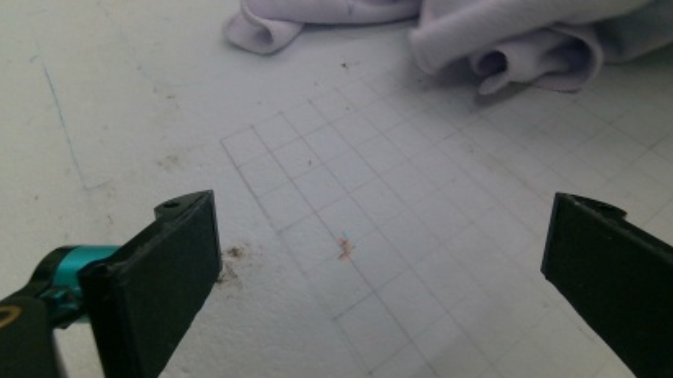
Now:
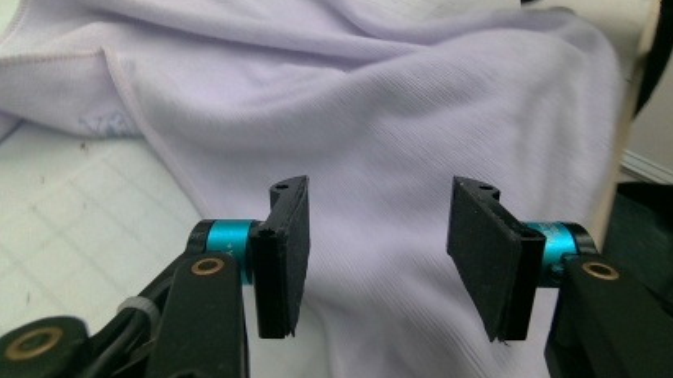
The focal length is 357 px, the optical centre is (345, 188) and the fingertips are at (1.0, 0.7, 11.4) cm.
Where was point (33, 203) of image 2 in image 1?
[309, 98]
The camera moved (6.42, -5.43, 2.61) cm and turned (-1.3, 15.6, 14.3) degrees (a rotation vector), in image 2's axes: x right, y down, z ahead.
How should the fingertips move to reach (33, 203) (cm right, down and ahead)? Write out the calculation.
Match in image 1: (309, 98)
Lens distortion: small
With the camera's turn undone = (309, 98) rotated by (1.3, -15.6, -14.3) degrees = (181, 108)
Shift in x = 181 - 33 = 148 px
Pixels from centre = 181 - 345 = -164 px
Depth = (focal length × move right - pixels from centre × move ahead) / shift = (357 × 6.42 - (-164) × 2.61) / 148 = (2291.94 - (-428.04)) / 148 = 2719.98 / 148 = 18.4 cm
Right of the camera ≈ -16.3 cm
Down from the camera ≈ 0.8 cm
Offset = (right, down, depth) - fingertips = (-16.3, 0.8, 18.4) - (1.0, 0.7, 11.4) = (-17.3, 0.1, 7.0) cm
Between the fingers? no
